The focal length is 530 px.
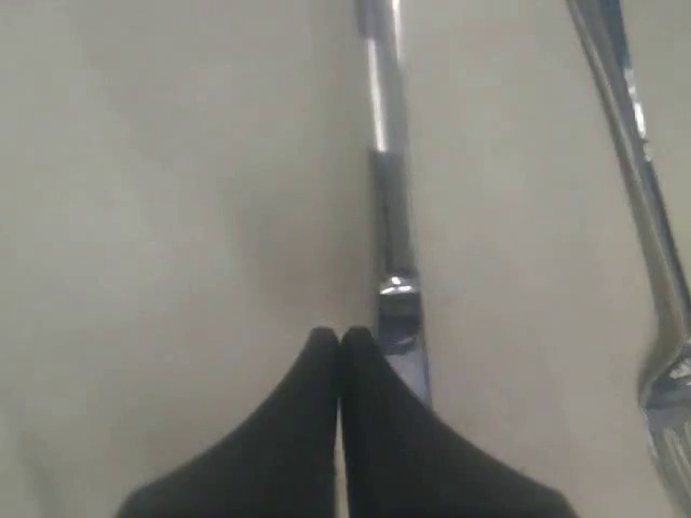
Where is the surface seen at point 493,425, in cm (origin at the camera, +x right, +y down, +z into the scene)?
(4.2, 5.3, 14.9)

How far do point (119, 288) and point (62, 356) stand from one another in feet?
0.07

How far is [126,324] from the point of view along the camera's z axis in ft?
0.45

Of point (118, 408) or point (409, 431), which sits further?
point (118, 408)

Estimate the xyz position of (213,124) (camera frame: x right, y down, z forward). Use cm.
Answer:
(-3.3, -2.8, 13.5)

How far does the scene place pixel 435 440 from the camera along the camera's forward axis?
0.235 ft

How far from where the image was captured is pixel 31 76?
128mm

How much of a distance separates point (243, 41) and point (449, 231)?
7.2cm

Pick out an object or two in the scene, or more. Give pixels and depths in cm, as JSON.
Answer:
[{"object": "knife", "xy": [394, 248], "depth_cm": 14.2}, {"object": "fork", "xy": [649, 217], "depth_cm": 14.8}]

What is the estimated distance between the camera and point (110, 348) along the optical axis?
0.451ft

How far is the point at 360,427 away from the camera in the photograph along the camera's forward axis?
2.98 inches

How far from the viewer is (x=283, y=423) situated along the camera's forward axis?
0.248 feet

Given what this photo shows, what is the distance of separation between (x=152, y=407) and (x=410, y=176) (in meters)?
0.09

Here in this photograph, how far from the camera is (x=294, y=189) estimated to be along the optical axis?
13.8 cm

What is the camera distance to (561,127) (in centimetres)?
14.3

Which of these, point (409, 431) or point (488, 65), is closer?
point (409, 431)

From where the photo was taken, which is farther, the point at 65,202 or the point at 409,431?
the point at 65,202

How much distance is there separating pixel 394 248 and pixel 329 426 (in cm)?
7.1
